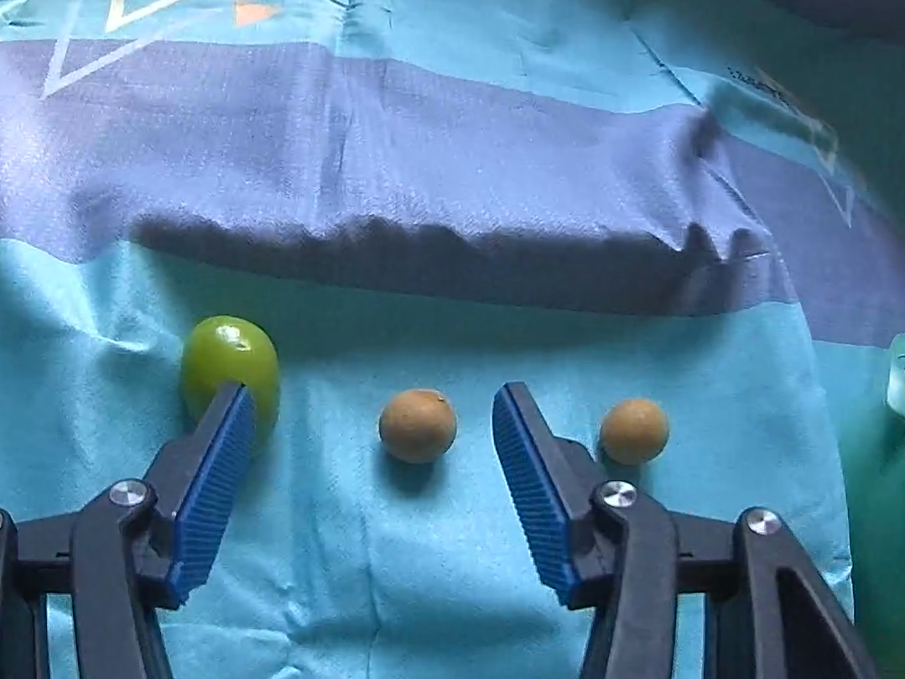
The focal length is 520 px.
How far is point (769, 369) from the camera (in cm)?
18.3
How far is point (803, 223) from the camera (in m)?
0.28
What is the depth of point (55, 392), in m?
0.13
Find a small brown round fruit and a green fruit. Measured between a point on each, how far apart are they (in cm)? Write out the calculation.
Small brown round fruit: pixel (417, 425), depth ≈ 15.8 cm
Green fruit: pixel (231, 365), depth ≈ 14.8 cm
Offset in the image plane ≈ 6.0 cm
Depth offset = 15.8 - 14.8 = 1.0 cm
Distance = √(offset in the image plane² + depth offset²) = √(6.0² + 1.0²) = 6.1 cm
